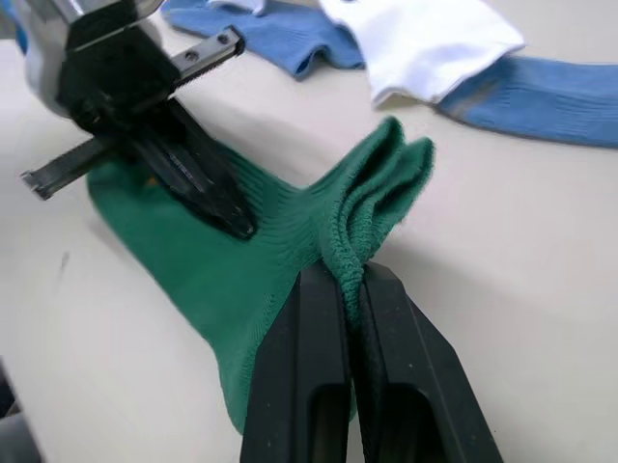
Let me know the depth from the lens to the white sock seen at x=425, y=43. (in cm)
23.3
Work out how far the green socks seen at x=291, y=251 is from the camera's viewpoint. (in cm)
15.0
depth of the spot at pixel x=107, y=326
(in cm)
17.3
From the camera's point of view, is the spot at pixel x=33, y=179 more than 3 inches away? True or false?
True
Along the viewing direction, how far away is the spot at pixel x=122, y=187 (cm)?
20.0
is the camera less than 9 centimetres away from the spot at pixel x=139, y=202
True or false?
False
